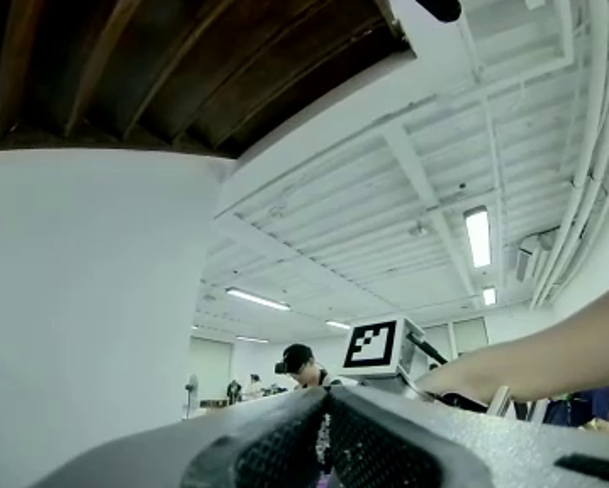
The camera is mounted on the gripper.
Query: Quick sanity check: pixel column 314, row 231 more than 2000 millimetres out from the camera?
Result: yes
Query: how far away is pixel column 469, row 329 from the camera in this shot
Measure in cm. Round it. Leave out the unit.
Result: 434
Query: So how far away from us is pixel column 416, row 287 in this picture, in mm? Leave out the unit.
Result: 4011
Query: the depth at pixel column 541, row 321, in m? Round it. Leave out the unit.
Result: 3.45
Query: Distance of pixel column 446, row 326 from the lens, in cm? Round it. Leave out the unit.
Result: 469
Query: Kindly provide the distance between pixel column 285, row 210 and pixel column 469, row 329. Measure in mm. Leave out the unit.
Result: 4408
